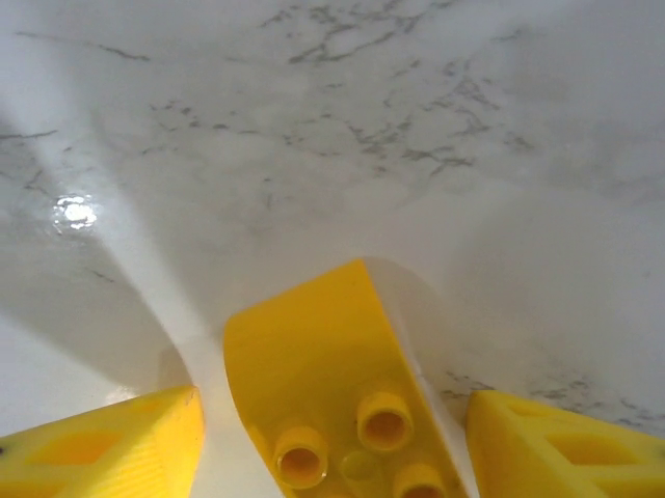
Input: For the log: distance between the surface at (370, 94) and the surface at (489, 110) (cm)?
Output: 2.4
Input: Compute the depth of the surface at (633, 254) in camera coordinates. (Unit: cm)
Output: 8.6
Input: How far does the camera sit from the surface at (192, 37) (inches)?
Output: 3.0
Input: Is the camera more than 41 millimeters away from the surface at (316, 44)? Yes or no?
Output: yes
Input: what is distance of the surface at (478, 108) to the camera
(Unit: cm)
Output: 8.0
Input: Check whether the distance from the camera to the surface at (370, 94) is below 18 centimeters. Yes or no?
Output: yes
